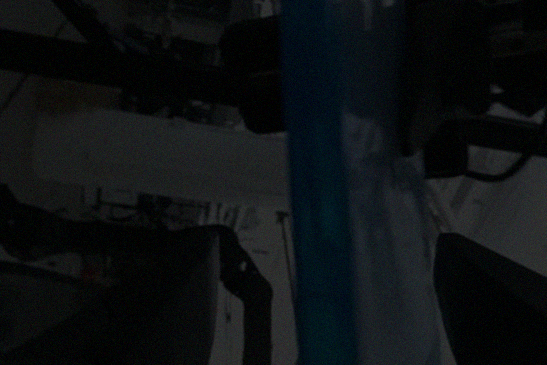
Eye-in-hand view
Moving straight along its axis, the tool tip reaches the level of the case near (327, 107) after 0.9 inches.
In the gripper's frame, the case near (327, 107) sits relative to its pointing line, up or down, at 1.0 inches up.
